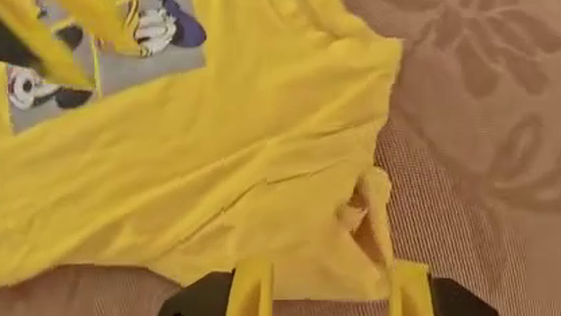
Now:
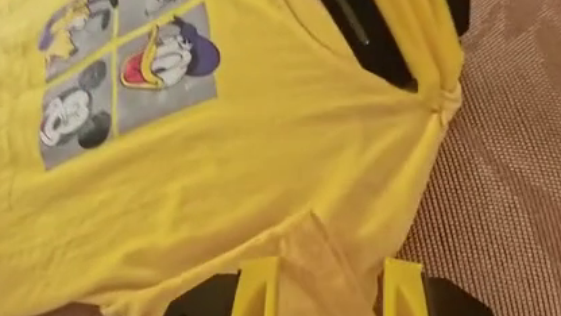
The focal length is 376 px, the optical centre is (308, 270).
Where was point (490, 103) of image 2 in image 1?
[420, 97]
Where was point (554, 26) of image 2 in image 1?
[469, 41]
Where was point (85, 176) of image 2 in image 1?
[65, 138]
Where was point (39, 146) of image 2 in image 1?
[9, 109]
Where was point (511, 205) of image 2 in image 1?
[435, 170]
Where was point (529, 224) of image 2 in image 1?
[448, 183]
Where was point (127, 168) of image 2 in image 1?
[113, 128]
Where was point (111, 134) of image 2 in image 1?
[93, 96]
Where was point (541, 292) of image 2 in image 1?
[459, 228]
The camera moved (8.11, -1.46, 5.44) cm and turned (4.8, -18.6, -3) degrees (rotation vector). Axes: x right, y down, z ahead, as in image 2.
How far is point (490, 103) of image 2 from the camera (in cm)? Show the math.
Match in image 1: (420, 97)
Lens distortion: too large to triangulate
Depth by eye ≈ 19.6 cm
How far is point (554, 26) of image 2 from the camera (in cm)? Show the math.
Match in image 1: (469, 41)
Lens distortion: too large to triangulate
Depth by eye ≈ 18.4 cm
